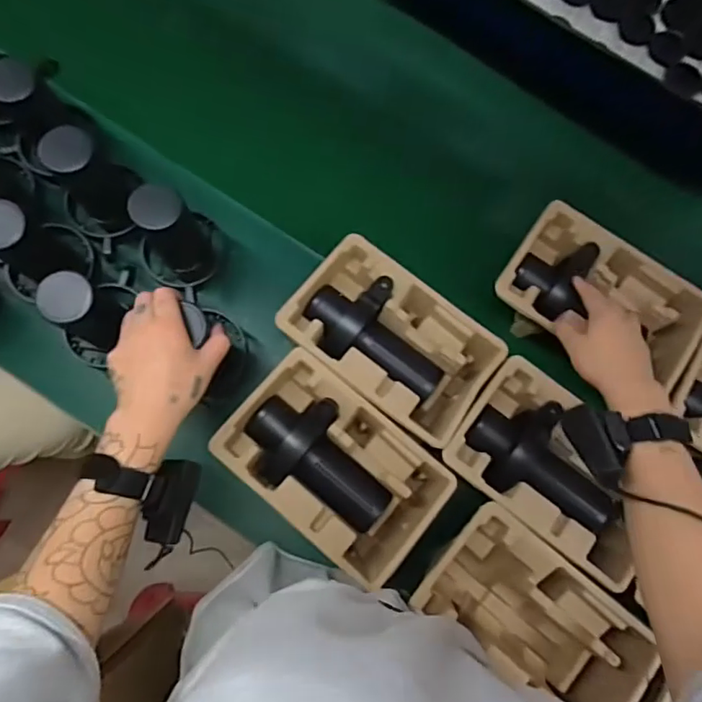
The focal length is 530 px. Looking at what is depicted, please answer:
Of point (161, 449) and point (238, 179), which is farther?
point (238, 179)

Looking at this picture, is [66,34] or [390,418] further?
[66,34]

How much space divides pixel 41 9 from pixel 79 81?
9.6cm

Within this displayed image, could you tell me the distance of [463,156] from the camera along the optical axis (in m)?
0.845

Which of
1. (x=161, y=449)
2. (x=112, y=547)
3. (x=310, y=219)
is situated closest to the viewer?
(x=112, y=547)

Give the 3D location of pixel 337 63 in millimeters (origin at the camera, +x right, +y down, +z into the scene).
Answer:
(-22, -480, 882)

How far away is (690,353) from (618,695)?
36.6cm

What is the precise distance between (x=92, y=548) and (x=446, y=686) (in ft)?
0.870

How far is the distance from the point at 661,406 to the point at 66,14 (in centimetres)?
91.8

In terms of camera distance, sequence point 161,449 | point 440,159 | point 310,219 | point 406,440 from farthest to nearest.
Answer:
point 310,219, point 440,159, point 406,440, point 161,449

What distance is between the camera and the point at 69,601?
362 mm

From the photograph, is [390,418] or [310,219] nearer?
[390,418]

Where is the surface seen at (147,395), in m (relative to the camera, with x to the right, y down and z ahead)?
(-0.175, 0.038, 0.454)

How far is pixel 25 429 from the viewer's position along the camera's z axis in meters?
0.809

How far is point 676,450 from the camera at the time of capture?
1.414 feet

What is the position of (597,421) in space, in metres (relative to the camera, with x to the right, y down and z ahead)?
(0.211, 0.061, 0.453)

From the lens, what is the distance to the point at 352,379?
0.567 m

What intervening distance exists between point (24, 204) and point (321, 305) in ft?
1.277

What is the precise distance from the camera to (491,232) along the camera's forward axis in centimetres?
82.7

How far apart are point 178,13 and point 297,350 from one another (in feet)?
2.050

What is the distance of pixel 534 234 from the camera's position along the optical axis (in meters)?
0.622

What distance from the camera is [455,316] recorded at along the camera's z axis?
1.947 feet

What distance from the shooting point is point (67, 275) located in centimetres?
51.1
